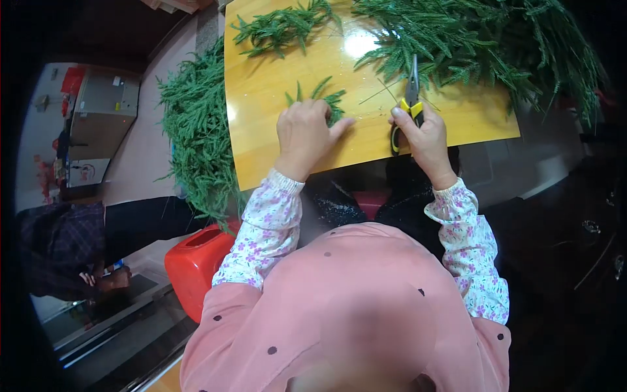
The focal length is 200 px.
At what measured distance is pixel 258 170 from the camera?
37.6cm

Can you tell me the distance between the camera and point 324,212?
1.400ft

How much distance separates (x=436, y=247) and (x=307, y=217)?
0.860ft

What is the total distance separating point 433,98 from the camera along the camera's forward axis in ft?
0.91

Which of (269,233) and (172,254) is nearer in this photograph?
(269,233)

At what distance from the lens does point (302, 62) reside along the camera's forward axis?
0.32 metres

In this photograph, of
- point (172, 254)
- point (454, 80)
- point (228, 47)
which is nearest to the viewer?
point (454, 80)

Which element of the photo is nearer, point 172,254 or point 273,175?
point 273,175

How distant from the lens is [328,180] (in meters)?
0.43

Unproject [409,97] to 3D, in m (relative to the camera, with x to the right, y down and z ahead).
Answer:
(0.116, -0.139, 0.229)

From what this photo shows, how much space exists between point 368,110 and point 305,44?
19.3cm

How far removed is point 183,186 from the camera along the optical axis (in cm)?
59.1

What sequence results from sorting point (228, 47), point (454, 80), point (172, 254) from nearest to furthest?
1. point (454, 80)
2. point (228, 47)
3. point (172, 254)

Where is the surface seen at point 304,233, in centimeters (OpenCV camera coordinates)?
(-3.9, 6.9, 40.7)

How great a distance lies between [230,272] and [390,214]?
1.108ft

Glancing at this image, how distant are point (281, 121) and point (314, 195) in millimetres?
182

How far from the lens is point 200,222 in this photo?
2.329 feet

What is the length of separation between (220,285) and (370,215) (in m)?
0.38

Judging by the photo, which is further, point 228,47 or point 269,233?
point 228,47

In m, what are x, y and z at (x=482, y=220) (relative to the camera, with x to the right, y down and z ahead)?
(0.247, 0.032, 0.242)

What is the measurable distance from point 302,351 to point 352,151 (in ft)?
0.96

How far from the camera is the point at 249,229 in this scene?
0.29 metres

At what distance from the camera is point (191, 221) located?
686 millimetres
